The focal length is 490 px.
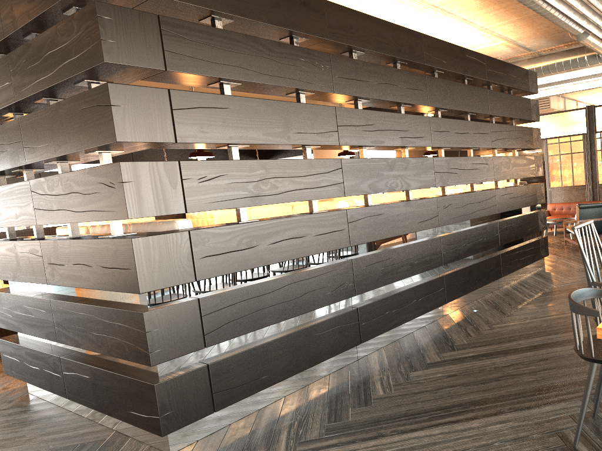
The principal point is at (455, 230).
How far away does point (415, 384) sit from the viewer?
10.9 feet

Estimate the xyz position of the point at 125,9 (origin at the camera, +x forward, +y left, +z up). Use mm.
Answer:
(2465, 1670, 1117)

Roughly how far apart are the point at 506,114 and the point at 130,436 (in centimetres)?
484

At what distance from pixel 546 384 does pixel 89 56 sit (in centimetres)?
312

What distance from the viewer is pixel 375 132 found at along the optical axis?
401cm

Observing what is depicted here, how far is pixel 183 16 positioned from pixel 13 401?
313 cm

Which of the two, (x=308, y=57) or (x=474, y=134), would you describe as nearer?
(x=308, y=57)

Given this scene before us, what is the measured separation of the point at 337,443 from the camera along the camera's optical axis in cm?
263

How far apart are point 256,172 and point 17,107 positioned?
1.66m

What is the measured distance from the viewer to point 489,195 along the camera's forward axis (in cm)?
564

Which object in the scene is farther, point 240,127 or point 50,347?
point 50,347

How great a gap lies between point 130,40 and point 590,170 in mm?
9935

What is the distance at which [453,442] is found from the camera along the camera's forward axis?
253cm

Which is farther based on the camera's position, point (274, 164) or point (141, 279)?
point (274, 164)

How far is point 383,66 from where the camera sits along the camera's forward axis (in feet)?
13.5

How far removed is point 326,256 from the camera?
3622 mm

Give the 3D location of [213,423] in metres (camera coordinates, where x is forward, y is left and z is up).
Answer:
(2.87, 1.42, -1.13)

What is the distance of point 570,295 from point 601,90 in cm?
996

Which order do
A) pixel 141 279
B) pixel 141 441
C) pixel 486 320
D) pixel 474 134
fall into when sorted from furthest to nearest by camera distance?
pixel 474 134, pixel 486 320, pixel 141 441, pixel 141 279

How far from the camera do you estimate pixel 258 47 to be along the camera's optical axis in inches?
122

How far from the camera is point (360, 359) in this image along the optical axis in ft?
12.7

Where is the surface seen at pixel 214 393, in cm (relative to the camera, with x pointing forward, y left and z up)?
(282, 139, -94)

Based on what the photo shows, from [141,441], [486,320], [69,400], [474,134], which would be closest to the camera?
[141,441]
